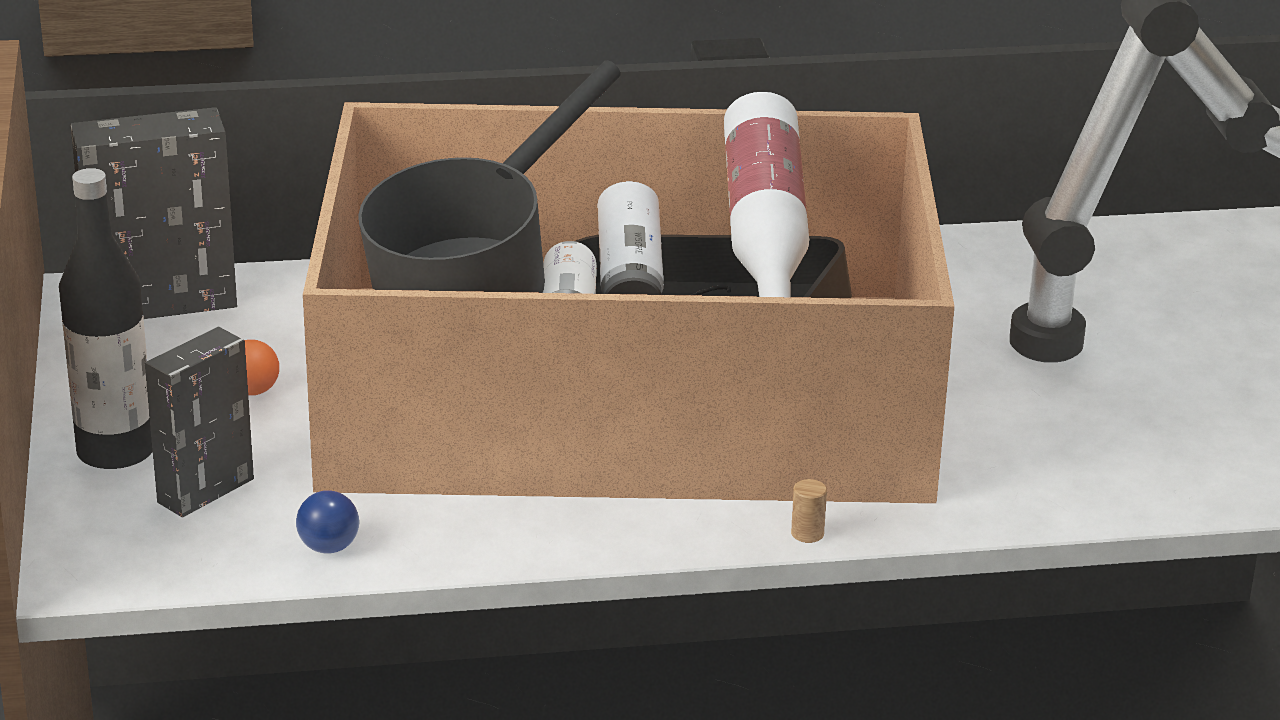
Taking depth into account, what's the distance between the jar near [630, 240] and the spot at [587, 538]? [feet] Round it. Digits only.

1

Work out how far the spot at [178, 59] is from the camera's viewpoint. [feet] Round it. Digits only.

16

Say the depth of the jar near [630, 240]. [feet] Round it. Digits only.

9

